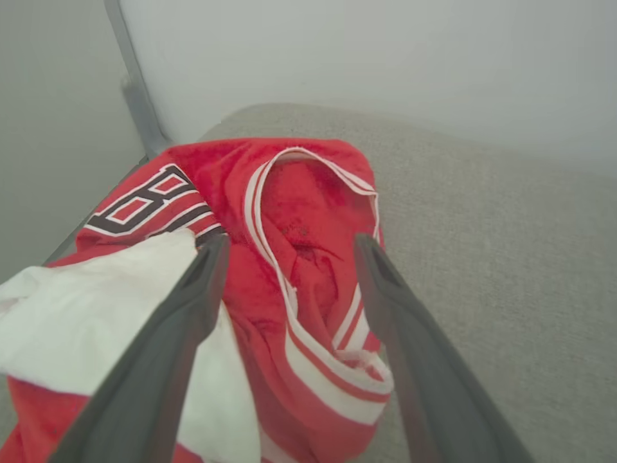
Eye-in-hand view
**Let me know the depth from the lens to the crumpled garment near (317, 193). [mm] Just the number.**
199

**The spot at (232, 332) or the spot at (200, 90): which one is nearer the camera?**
spot at (232, 332)

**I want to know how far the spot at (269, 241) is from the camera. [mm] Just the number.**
184

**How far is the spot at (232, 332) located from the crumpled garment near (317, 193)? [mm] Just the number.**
98

